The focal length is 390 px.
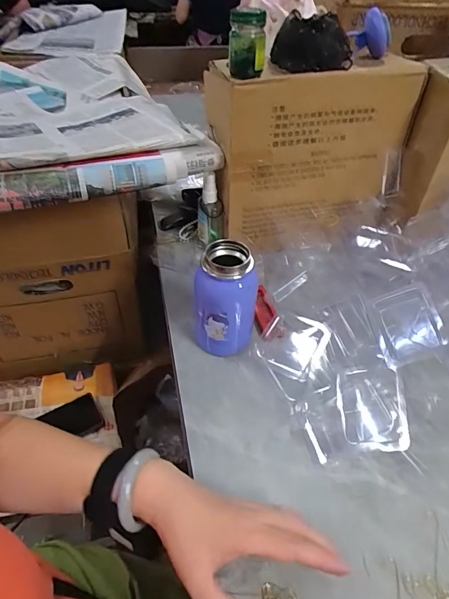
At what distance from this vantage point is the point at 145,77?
147.8 centimetres

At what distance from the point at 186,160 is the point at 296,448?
40.3cm

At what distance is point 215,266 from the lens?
426 mm

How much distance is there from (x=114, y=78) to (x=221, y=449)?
2.839 feet

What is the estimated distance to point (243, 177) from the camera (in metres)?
0.576

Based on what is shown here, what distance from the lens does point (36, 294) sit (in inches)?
28.53

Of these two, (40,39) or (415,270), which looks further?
(40,39)

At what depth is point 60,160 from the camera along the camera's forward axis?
1.684 feet

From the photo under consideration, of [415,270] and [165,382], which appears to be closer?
[415,270]

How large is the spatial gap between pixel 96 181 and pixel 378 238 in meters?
0.424

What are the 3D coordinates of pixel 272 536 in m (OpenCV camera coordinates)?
(0.037, 0.182, 0.303)

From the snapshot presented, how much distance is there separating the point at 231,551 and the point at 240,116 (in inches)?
19.01

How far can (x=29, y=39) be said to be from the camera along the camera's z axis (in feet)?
4.139

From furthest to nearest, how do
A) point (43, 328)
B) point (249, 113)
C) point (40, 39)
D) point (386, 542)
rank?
point (40, 39)
point (43, 328)
point (249, 113)
point (386, 542)

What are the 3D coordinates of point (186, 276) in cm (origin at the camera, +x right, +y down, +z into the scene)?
(-6.1, -3.7, 64.0)

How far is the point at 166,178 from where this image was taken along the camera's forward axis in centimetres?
55.6

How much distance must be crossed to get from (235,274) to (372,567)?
0.983 ft

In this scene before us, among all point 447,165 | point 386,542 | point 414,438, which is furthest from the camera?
point 447,165

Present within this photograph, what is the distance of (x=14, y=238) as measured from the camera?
2.036ft

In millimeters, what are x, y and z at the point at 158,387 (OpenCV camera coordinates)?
(-137, 181, 813)

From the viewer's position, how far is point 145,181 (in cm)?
54.8

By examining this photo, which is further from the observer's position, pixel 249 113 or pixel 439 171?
pixel 439 171

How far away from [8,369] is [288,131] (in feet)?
2.345
